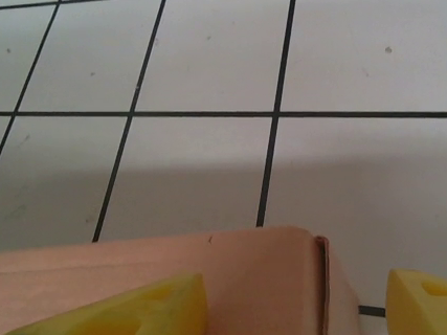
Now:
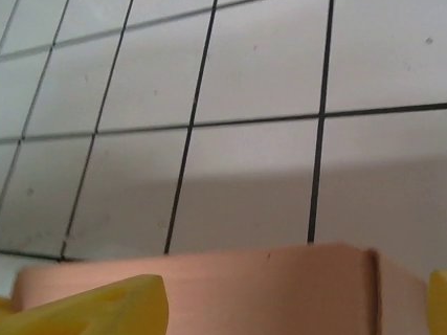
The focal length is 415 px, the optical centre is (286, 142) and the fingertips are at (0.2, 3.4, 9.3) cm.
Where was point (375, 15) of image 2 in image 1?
[336, 19]
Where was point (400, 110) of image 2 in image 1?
[356, 115]
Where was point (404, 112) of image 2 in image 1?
[360, 117]
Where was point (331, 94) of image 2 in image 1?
[286, 94]
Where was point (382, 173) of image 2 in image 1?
[335, 175]
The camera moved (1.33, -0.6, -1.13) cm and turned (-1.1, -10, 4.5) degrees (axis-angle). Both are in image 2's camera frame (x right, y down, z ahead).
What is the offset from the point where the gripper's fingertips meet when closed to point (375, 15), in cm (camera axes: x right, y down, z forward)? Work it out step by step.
Same point in image 1: (336, 19)
Lens distortion: small
With the camera's turn undone = (336, 19) rotated by (1.1, 10, -4.5) degrees = (402, -1)
Parallax in x = 402 - 375 = 27 px
Pixels from centre = 402 - 286 = 116 px
Depth = (focal length × move right - pixels from centre × move ahead) / parallax = (415 × 1.33 - 116 × (-1.13)) / 27 = (551.95 - (-131.08)) / 27 = 683.03 / 27 = 25.3 cm
Right of the camera = (x - centre x) × depth / focal length = (375 - 286) × 25.3 / 415 = 5.4 cm
Down from the camera = (y - centre y) × depth / focal length = (15 - 142) × 25.3 / 415 = -7.7 cm
From the fingertips = (right, down, depth) - fingertips = (5.4, -7.7, 25.3) - (0.2, 3.4, 9.3) = (5.2, -11.1, 16.0) cm
Would the fingertips close on that exact spot? no
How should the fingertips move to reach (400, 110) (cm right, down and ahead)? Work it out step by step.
Same point in image 1: (356, 115)
Lens distortion: small
With the camera's turn undone = (356, 115) rotated by (1.1, 10, -4.5) degrees = (431, 97)
Parallax in x = 431 - 400 = 31 px
Pixels from centre = 431 - 286 = 145 px
Depth = (focal length × move right - pixels from centre × move ahead) / parallax = (415 × 1.33 - 145 × (-1.13)) / 31 = (551.95 - (-163.85)) / 31 = 715.8 / 31 = 23.1 cm
Right of the camera = (x - centre x) × depth / focal length = (400 - 286) × 23.1 / 415 = 6.3 cm
Down from the camera = (y - centre y) × depth / focal length = (110 - 142) × 23.1 / 415 = -1.8 cm
From the fingertips = (right, down, depth) - fingertips = (6.3, -1.8, 23.1) - (0.2, 3.4, 9.3) = (6.1, -5.2, 13.8) cm
Would the fingertips close on that exact spot? no
